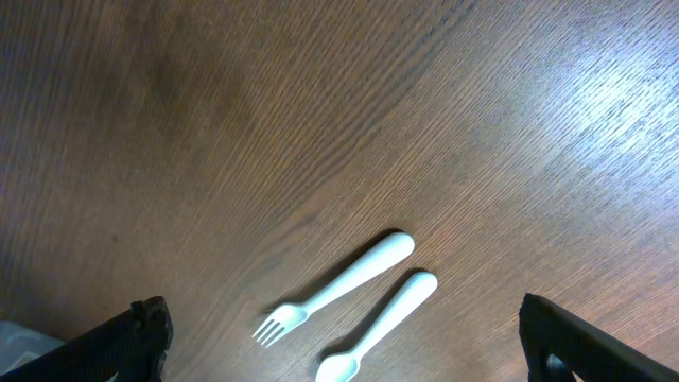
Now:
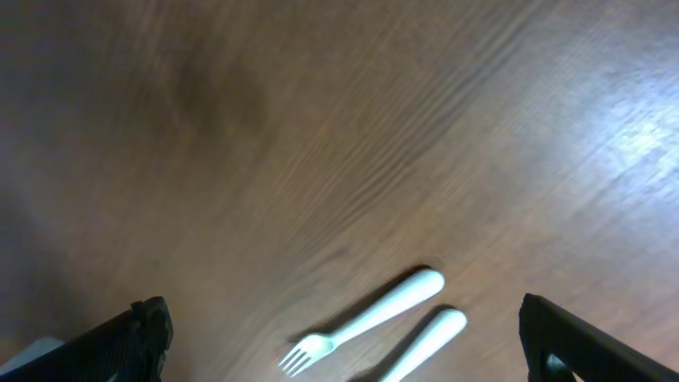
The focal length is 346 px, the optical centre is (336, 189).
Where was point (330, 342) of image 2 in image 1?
[303, 311]
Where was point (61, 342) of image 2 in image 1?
[20, 326]
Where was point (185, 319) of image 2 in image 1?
[152, 296]
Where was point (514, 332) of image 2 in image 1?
[484, 292]
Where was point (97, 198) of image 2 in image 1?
[44, 171]
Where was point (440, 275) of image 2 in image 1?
[411, 238]
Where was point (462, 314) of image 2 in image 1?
[433, 277]
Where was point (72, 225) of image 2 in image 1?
[20, 201]
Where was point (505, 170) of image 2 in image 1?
[473, 126]
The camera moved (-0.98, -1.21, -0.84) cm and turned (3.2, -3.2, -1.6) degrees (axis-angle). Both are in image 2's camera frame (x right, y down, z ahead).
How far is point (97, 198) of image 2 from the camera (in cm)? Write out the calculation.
In image 1: (44, 171)
Lens distortion: small
With the camera's turn undone = (44, 171) rotated by (-3.2, 3.2, 1.6) degrees = (76, 183)
Parallax in x = 76 - 97 = -21 px
Pixels from centre = 76 - 336 = -260 px
Depth = (focal length * move right - pixels from centre * move ahead) / parallax = (346 * (-0.98) - (-260) * (-0.84)) / (-21) = (-339.08 - 218.4) / (-21) = -557.48 / (-21) = 26.5 cm
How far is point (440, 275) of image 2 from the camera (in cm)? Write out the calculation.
In image 1: (411, 238)
Lens distortion: small
With the camera's turn undone = (411, 238) rotated by (-3.2, 3.2, 1.6) degrees = (431, 261)
Parallax in y = 261 - 275 = -14 px
Pixels from centre = 261 - 189 = 72 px
Depth = (focal length * move down - pixels from centre * move ahead) / parallax = (346 * (-1.21) - 72 * (-0.84)) / (-14) = (-418.66 - (-60.48)) / (-14) = -358.18 / (-14) = 25.6 cm
